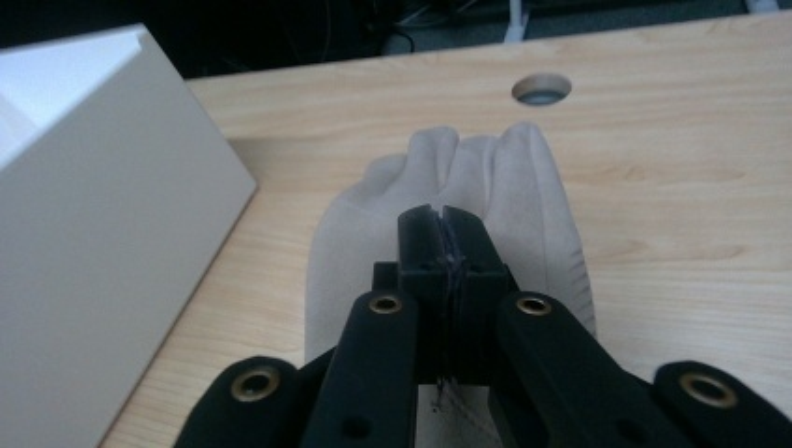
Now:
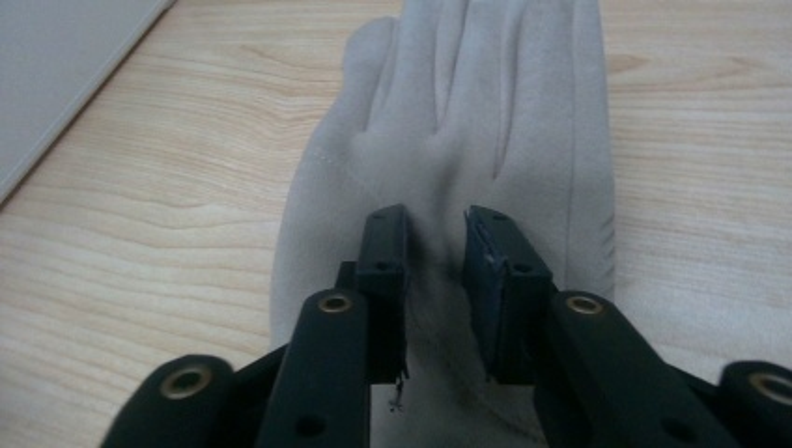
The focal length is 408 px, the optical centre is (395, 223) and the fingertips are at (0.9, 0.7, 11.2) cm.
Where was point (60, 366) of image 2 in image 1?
out of view
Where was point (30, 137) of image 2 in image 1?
[176, 302]
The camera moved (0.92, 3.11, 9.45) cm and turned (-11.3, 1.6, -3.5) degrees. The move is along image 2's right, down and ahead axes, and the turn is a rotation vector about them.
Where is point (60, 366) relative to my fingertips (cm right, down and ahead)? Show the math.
In image 1: out of view, so can't triangulate
Depth by eye ≈ 14.2 cm
Right of the camera ≈ -11.8 cm
Down from the camera ≈ 5.1 cm
Offset = (right, down, depth) - fingertips = (-11.8, 5.1, 14.2) - (0.9, 0.7, 11.2) = (-12.7, 4.4, 3.0) cm
Between the fingers? no
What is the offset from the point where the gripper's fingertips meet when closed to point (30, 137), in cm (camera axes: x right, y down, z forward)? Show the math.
In image 1: (176, 302)
Lens distortion: small
Without the rotation = (176, 302) rotated by (11.3, -1.6, 3.5) degrees = (163, 207)
Disparity in x = 163 - 30 = 133 px
Pixels from centre = 163 - 395 = -232 px
Depth = (focal length × move right - pixels from centre × move ahead) / disparity = (408 × 0.92 - (-232) × 9.45) / 133 = (375.36 - (-2192.4)) / 133 = 2567.76 / 133 = 19.3 cm
Right of the camera ≈ -17.5 cm
Down from the camera ≈ -4.1 cm
Offset = (right, down, depth) - fingertips = (-17.5, -4.1, 19.3) - (0.9, 0.7, 11.2) = (-18.4, -4.8, 8.1) cm
Between the fingers? no
